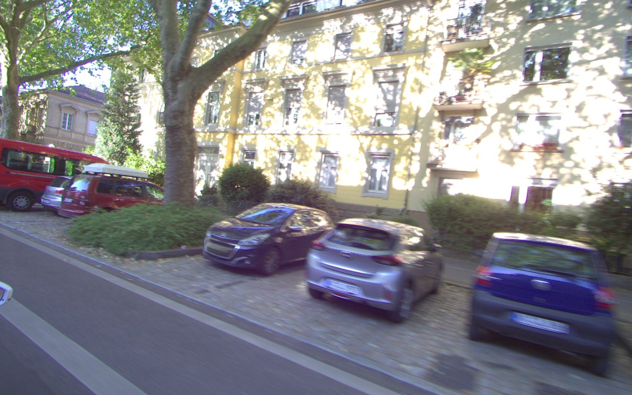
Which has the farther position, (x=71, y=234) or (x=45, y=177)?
(x=45, y=177)

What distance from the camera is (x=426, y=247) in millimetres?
6062

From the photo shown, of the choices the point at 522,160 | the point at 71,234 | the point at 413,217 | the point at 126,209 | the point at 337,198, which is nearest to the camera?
the point at 71,234

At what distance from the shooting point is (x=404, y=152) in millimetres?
16719

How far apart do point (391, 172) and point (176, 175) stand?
11.2 meters

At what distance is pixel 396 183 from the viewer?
55.4ft

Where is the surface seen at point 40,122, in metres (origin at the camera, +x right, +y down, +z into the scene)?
(-33.54, -9.80, 39.30)

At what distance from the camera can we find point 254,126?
22244mm

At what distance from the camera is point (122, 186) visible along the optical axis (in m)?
10.6

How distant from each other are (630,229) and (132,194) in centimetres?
1546

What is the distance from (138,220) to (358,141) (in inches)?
499

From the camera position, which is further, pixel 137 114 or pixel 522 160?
pixel 137 114

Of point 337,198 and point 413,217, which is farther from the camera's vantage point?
point 337,198

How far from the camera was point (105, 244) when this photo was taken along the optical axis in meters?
7.27

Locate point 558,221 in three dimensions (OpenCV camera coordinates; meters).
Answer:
(7.78, 0.47, 10.48)

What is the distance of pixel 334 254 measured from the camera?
502 centimetres

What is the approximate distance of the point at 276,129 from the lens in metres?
21.0

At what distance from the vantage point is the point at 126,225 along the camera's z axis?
771cm

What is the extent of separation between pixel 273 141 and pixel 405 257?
57.0ft

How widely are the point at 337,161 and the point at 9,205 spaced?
14.3 metres

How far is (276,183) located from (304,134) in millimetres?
4443

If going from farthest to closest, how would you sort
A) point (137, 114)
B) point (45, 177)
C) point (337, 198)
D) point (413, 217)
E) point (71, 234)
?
point (137, 114) > point (337, 198) > point (413, 217) > point (45, 177) > point (71, 234)

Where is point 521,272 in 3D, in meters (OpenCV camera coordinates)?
(2.62, 0.81, 4.16)
